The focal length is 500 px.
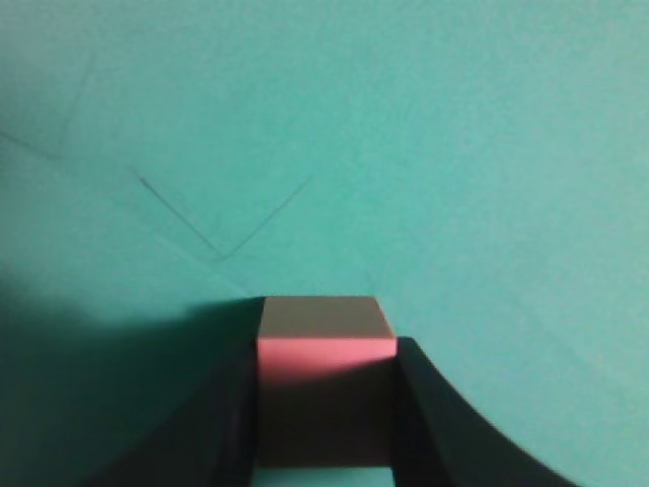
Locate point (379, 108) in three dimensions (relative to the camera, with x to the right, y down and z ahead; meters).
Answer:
(0.013, -0.030, 0.126)

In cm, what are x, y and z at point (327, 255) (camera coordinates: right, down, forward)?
(0.0, 0.8, 13.4)

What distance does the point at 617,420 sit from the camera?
15.1cm

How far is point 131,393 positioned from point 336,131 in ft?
0.298

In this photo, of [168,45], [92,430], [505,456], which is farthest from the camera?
[92,430]

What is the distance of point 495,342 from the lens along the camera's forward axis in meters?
0.142

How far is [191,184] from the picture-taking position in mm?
127

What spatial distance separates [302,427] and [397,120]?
0.252 feet

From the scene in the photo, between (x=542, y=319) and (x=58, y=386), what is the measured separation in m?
0.135

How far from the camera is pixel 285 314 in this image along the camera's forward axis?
123 millimetres

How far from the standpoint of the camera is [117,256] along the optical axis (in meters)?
0.130

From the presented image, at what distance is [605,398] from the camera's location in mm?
149

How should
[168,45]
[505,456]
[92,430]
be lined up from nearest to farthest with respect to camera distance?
[505,456], [168,45], [92,430]

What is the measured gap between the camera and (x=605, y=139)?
0.132 m

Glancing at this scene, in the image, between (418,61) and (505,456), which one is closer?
(505,456)

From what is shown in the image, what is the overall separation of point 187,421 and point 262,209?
6.1 centimetres

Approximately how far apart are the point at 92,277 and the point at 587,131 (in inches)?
5.30

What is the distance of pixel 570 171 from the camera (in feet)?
0.438

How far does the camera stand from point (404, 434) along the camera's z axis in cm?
9.9

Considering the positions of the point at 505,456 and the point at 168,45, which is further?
the point at 168,45

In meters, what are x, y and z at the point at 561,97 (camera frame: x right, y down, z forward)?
(0.060, -0.033, 0.128)

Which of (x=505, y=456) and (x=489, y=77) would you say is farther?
(x=489, y=77)

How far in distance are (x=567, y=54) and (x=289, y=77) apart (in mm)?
70
